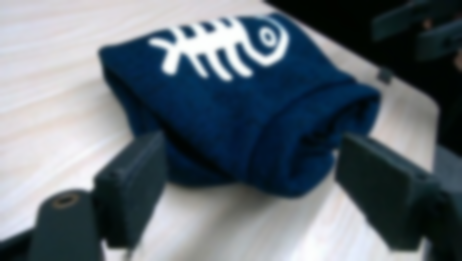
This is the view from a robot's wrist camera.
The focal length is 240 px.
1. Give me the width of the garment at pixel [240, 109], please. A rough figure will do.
It's about 20 cm across.
